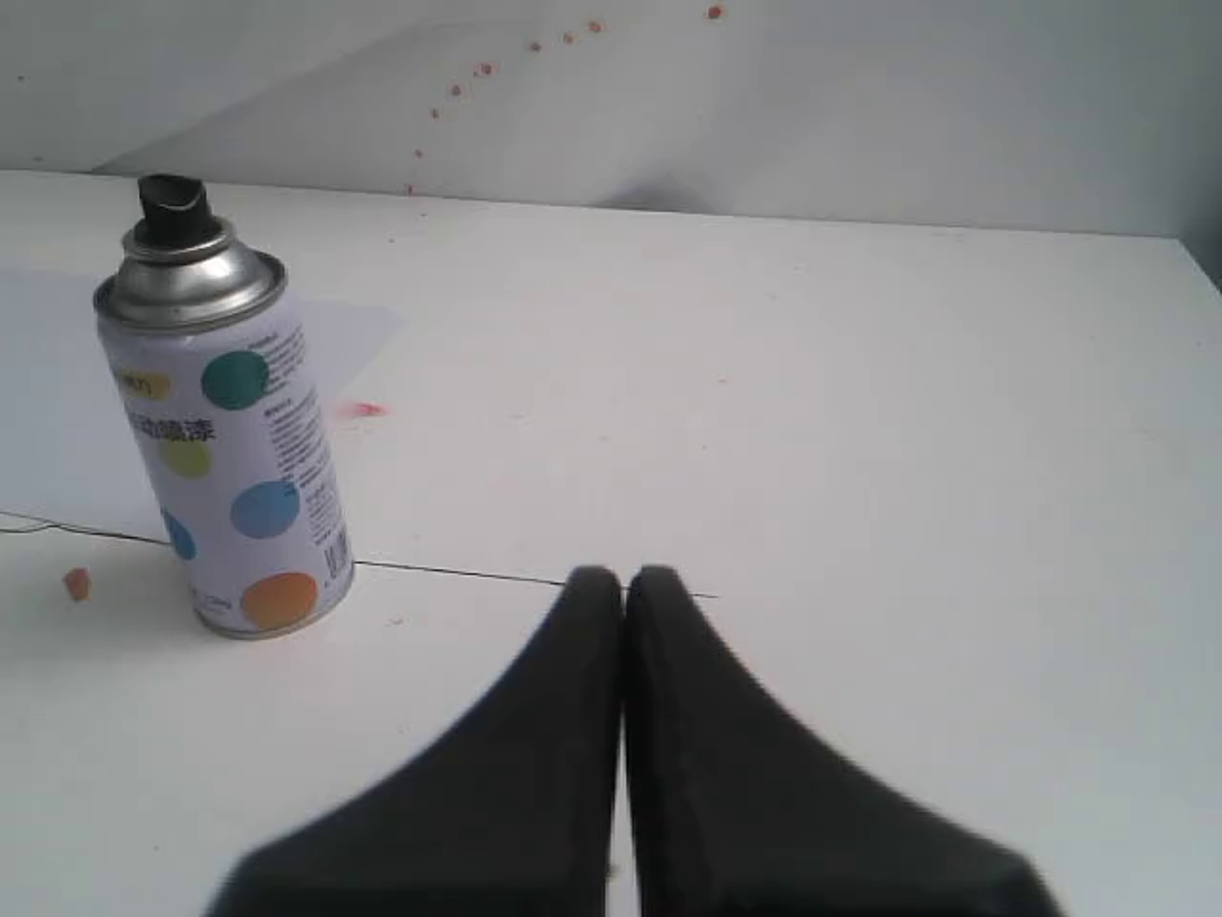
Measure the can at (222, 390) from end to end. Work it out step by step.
True size ~ 17.0 cm
Endpoints: (147, 177), (305, 626)
Apparent size = sqrt((305 - 147)**2 + (626 - 177)**2) = 476 px
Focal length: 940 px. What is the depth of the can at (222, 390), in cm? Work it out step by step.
Distance from the camera = focal length * true size / apparent size = 940 * 17.0 / 476 = 33.6 cm
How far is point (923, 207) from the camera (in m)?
0.683
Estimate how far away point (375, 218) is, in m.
0.707
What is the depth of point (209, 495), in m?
0.317
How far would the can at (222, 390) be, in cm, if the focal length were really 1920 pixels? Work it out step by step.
Distance from the camera = focal length * true size / apparent size = 1920 * 17.0 / 476 = 68.6 cm
